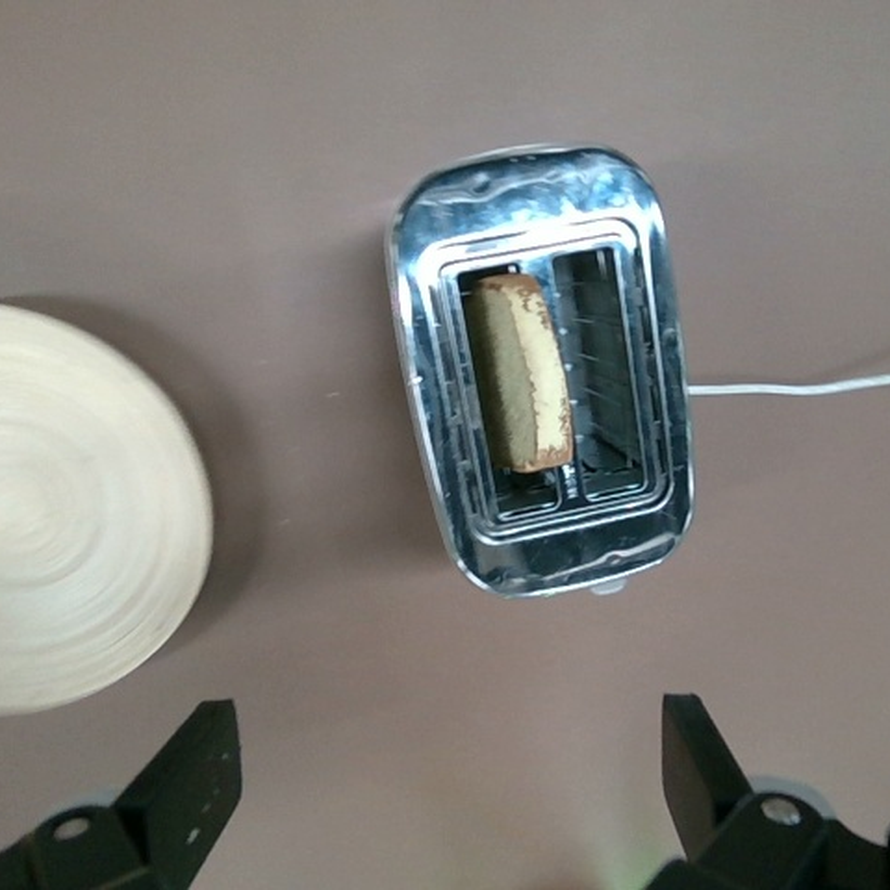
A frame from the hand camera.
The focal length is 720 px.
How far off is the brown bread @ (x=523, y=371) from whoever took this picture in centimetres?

It's roughly 37.7 cm from the lens.

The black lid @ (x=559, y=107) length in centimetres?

I can't spot any black lid.

